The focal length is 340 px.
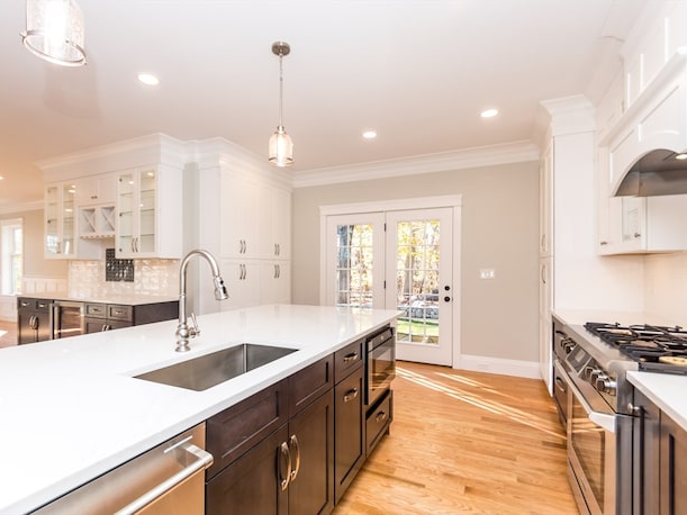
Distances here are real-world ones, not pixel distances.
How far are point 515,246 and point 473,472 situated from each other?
2.57 meters

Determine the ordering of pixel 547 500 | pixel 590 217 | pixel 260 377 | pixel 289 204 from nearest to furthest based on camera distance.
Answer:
pixel 260 377 → pixel 547 500 → pixel 590 217 → pixel 289 204

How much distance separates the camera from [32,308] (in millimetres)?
4133

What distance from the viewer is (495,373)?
3892 mm

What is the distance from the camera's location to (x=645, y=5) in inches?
68.5

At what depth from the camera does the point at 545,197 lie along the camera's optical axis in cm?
326

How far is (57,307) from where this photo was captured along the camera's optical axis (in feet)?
12.9

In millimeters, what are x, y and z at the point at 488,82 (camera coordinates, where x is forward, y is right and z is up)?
(2563, 1098, 1322)

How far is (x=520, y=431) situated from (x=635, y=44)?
2.62 metres

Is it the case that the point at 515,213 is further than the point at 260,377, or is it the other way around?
the point at 515,213

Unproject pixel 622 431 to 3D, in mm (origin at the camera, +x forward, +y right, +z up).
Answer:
(1233, 1022, -636)

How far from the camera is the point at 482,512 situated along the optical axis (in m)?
1.76

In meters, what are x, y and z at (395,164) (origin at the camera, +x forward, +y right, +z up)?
(4.48, 0.68, 1.22)

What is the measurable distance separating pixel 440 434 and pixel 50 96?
160 inches

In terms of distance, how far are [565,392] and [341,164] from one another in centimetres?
358

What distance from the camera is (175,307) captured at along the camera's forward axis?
13.0 ft

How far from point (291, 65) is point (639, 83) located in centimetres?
207

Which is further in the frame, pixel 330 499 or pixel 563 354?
pixel 563 354

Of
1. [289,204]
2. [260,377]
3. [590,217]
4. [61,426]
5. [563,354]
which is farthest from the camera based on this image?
[289,204]

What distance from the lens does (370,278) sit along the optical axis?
15.3ft

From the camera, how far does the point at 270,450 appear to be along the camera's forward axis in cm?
115

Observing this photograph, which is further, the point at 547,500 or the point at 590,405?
the point at 547,500

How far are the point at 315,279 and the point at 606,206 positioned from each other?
11.6 ft
